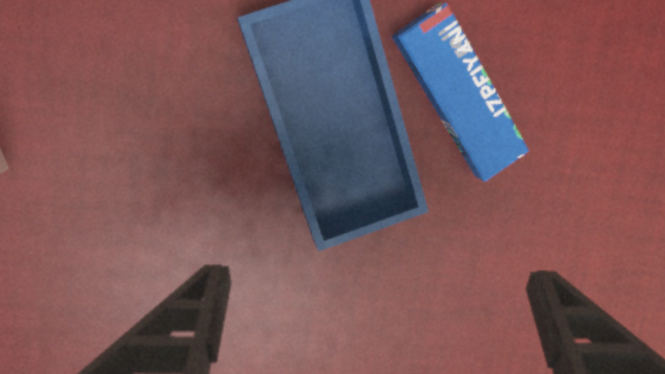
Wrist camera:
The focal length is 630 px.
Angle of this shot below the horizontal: 73°
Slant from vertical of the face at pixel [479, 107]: 90°
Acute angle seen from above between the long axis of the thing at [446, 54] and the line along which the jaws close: 56°
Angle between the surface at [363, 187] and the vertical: 90°
